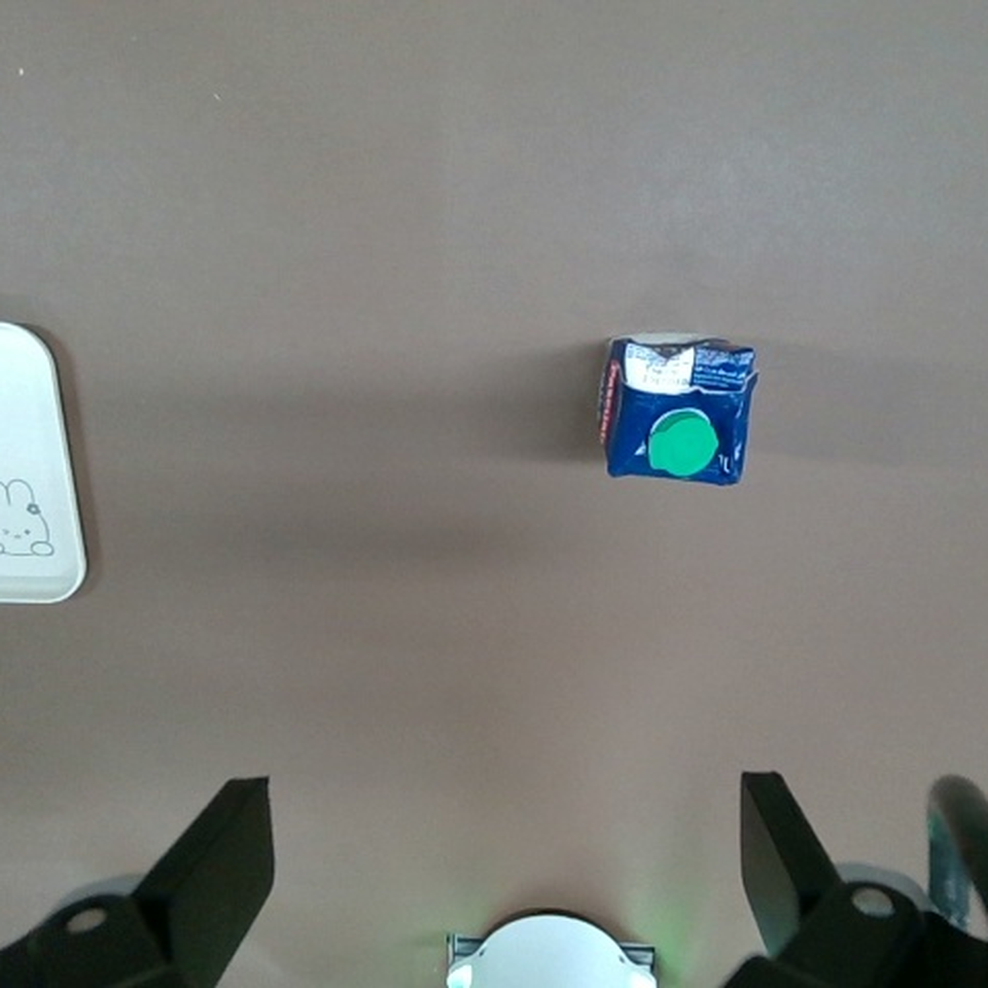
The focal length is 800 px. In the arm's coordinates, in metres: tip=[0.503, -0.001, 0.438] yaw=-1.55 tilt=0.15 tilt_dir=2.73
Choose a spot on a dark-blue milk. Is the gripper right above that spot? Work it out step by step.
Dark-blue milk: pixel (678, 410)
Going straight down, the gripper lands at: (576, 428)
Error right in the picture ≈ 0.055 m
Error up in the picture ≈ 0.043 m
Picture right, in the arm's axes = (cos(yaw), sin(yaw)) = (cos(-1.55), sin(-1.55)) = (0.021, -1.000)
Picture up, in the arm's axes = (-sin(yaw), cos(yaw)) = (1.000, 0.021)
Move = error right × picture right + error up × picture up = 0.055 × (0.021, -1.000) + 0.043 × (1.000, 0.021) = (0.044, -0.054) m
Goal = tip + move = (0.503, -0.001) + (0.044, -0.054) = (0.547, -0.055) m
Length of the move = √(0.044² + (-0.054)²) = 0.070 m
Lined up (within 0.02 m)? 0.070 ≥ 0.02, so no
